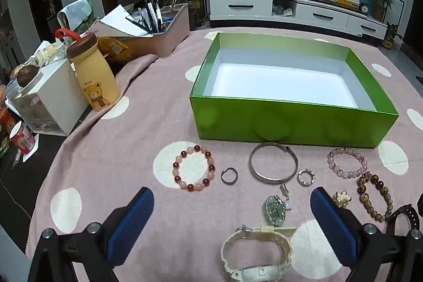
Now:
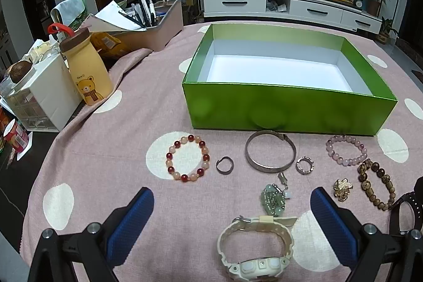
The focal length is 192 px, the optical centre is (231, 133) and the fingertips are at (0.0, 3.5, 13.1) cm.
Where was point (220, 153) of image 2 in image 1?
[225, 164]
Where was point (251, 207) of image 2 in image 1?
[253, 217]
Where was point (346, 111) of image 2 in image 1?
[348, 124]
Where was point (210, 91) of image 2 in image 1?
[216, 104]
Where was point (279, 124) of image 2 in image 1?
[282, 136]
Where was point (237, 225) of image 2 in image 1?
[239, 234]
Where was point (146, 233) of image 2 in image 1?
[152, 238]
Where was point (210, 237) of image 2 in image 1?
[214, 244]
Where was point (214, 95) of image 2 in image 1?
[220, 107]
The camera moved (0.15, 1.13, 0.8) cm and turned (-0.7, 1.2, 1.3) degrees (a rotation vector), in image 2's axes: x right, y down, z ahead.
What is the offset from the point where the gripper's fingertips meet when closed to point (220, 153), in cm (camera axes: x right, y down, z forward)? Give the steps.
Match in image 1: (225, 164)
Lens distortion: small
Without the rotation = (225, 164) rotated by (0.7, -1.2, -1.3) degrees = (222, 162)
Shift in y = 162 - 153 = 9 px, too small to triangulate
Estimated depth ≈ 22.5 cm
Right of the camera = (x - centre x) × depth / focal length = (220 - 231) × 22.5 / 192 = -1.3 cm
Down from the camera = (y - centre y) × depth / focal length = (153 - 133) × 22.5 / 192 = 2.3 cm
Offset = (right, down, depth) - fingertips = (-1.3, 2.3, 22.5) - (0.0, 3.5, 13.1) = (-1.3, -1.2, 9.4) cm
Would the fingertips close on that exact spot? no
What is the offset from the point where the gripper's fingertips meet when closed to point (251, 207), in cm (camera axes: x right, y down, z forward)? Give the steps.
Match in image 1: (253, 217)
Lens distortion: small
Without the rotation = (253, 217) rotated by (0.7, -1.2, -1.3) degrees = (251, 214)
Shift in y = 214 - 207 = 7 px, too small to triangulate
Estimated depth ≈ 18.3 cm
Right of the camera ≈ 2.0 cm
Down from the camera ≈ 7.5 cm
Offset = (right, down, depth) - fingertips = (2.0, 7.5, 18.3) - (0.0, 3.5, 13.1) = (2.0, 4.0, 5.2) cm
Would the fingertips close on that exact spot? no
